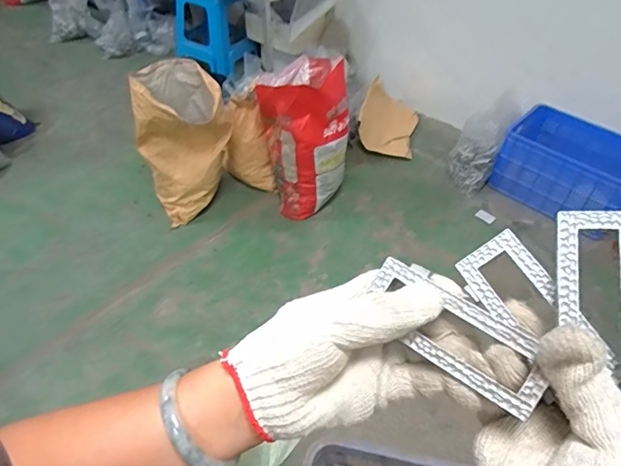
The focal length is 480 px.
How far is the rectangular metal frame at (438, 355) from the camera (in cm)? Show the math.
Opposite edges: (372, 281), (545, 390)
True size ≈ 12.0 cm
Size in the image = √((545 - 372)² + (390 - 281)²) = 204 px
Distance from the camera = focal length · true size / size in the image = 480 · 12.0 / 204 = 28.2 cm
